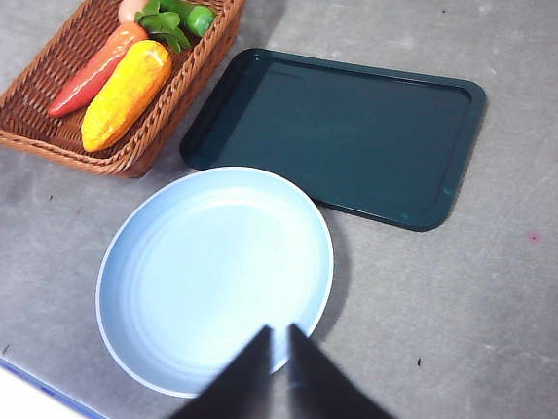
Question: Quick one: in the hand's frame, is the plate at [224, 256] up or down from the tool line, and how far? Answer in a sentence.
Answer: Shift 3.4 inches down.

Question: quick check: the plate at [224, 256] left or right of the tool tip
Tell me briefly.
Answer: Hmm, left.

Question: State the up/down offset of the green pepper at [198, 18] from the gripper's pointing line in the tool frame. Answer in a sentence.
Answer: It's 4.4 inches up.

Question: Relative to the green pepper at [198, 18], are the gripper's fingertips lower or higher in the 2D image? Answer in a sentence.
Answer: The gripper's fingertips are lower in the 2D image.

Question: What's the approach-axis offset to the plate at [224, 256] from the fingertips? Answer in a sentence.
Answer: The plate at [224, 256] is 9.6 inches ahead.

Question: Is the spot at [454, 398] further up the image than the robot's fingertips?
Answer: No.

